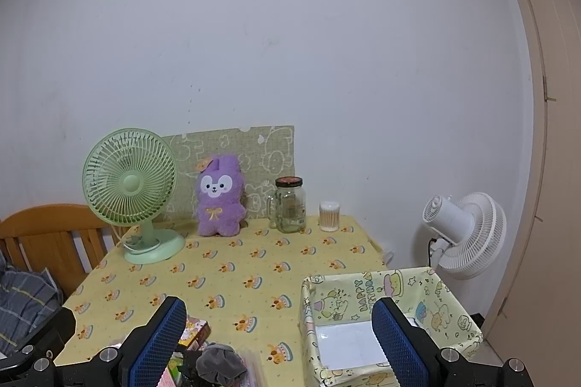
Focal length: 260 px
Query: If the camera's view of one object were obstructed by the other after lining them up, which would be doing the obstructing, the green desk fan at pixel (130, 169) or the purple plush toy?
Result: The green desk fan.
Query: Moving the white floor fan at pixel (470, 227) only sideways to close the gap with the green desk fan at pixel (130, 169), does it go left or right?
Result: Left.
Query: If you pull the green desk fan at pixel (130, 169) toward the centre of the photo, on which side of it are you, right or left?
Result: Right.
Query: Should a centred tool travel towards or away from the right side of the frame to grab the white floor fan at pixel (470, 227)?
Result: Towards.
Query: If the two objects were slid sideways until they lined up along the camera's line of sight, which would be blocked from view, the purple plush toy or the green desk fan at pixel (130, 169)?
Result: The purple plush toy.
